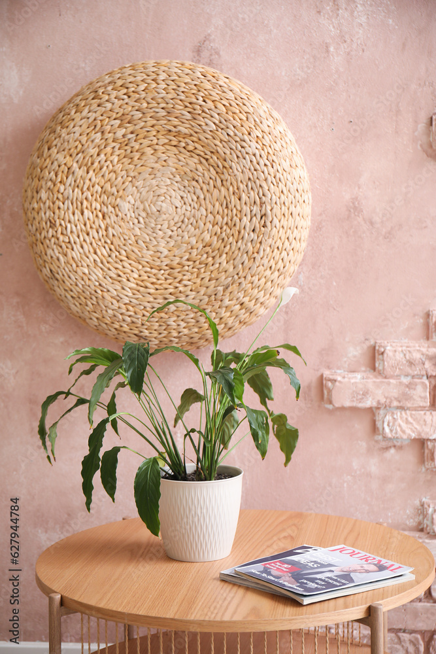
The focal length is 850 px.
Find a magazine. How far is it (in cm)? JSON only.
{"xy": [318, 572], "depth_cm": 142.9}
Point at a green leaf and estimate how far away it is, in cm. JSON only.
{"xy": [92, 460], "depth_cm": 152.5}
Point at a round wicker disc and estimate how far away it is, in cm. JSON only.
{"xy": [167, 204], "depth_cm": 189.9}
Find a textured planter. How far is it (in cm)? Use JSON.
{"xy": [201, 516], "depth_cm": 152.3}
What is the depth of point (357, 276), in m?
1.986
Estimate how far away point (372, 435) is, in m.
1.977
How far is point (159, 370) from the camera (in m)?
2.008
